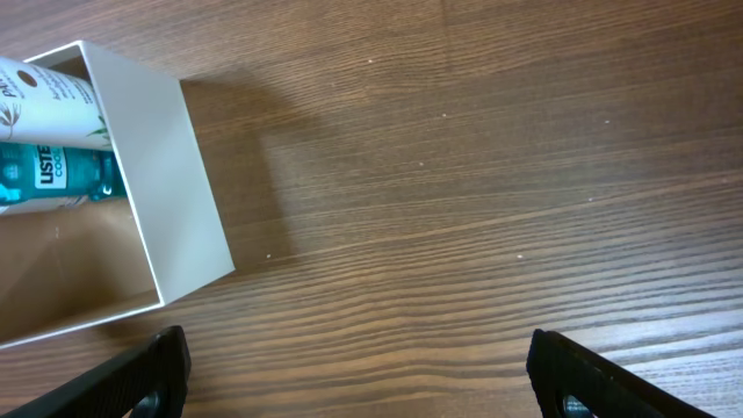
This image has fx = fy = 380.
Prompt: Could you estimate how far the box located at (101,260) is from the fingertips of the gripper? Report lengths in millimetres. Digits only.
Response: 379

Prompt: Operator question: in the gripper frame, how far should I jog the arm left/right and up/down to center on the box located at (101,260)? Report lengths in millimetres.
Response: 264 to the left / 129 down

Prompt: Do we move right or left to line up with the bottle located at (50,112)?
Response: left

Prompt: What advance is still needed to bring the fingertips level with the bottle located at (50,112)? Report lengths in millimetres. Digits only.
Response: 159

